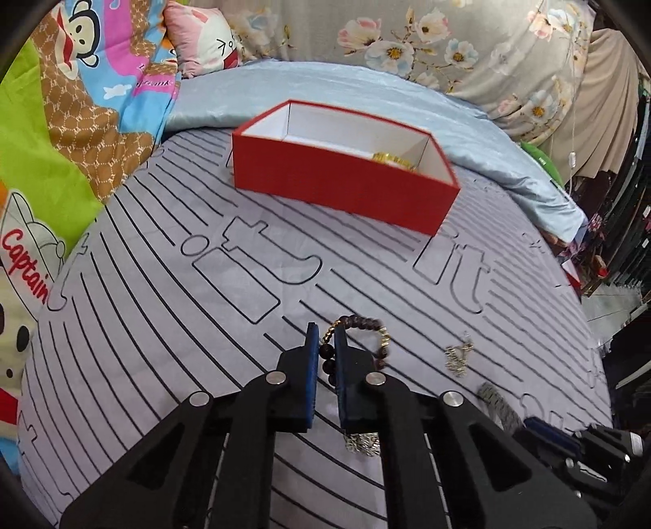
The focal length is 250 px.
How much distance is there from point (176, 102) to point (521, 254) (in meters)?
0.668

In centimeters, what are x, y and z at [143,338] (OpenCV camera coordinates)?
(-12.7, 5.2, 13.5)

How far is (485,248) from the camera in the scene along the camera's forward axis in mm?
259

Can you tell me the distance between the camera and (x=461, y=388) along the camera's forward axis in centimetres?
15.0

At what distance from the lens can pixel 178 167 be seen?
270 mm

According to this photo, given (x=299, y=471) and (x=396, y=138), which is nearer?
(x=299, y=471)

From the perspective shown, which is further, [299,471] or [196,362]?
[196,362]

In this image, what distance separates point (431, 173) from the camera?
0.964 ft

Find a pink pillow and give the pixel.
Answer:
(203, 36)

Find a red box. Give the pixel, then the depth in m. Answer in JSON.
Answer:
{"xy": [346, 187], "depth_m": 0.231}

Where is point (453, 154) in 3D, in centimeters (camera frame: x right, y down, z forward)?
(24.6, -21.1, 40.1)

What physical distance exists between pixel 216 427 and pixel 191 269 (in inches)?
5.70

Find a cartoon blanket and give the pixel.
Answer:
(73, 121)

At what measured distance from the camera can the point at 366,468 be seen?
110 mm

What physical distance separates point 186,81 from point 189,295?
774 millimetres

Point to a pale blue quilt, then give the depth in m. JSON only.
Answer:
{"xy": [325, 85], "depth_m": 0.577}

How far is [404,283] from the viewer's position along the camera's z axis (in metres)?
0.204

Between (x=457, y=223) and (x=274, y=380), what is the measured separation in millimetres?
287

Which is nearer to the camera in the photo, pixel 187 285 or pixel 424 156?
pixel 187 285

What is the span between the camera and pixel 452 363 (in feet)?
0.532

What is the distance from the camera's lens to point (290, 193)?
24.9 centimetres
